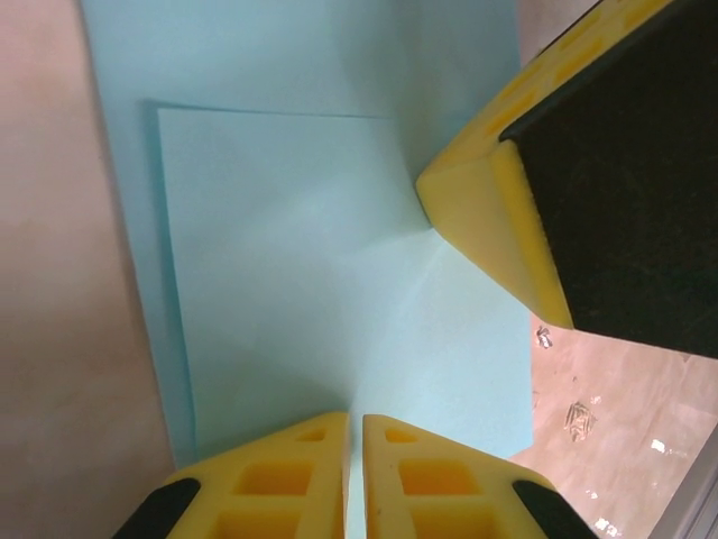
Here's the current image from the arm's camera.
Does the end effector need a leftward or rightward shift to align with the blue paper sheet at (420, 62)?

right

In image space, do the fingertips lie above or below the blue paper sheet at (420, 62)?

below

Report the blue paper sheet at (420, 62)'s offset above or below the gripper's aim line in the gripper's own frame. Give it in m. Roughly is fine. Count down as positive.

-0.07

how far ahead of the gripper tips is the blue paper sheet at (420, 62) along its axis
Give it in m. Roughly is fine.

0.04

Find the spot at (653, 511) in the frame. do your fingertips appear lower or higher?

higher

